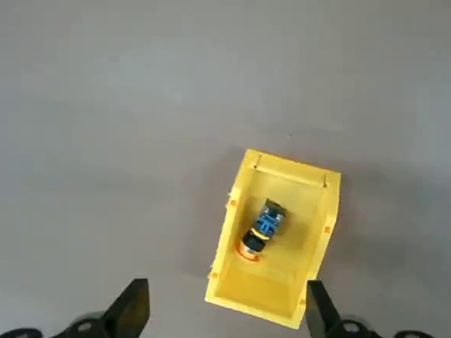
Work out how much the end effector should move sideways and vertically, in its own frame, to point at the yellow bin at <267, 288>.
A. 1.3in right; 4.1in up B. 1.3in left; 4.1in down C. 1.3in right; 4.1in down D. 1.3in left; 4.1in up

C

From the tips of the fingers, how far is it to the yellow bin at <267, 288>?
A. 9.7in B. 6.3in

A

